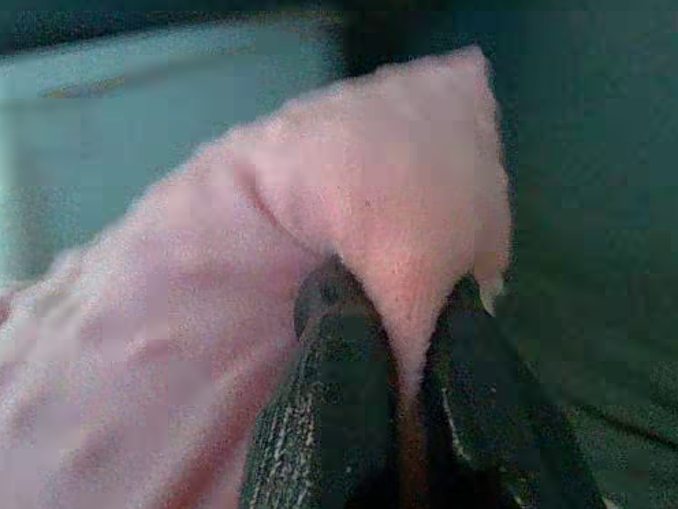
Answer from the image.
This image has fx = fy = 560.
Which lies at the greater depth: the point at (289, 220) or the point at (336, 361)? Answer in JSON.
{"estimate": "point at (289, 220)"}
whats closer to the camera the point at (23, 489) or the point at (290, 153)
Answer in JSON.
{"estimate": "point at (23, 489)"}
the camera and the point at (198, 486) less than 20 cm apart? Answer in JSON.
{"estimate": true}
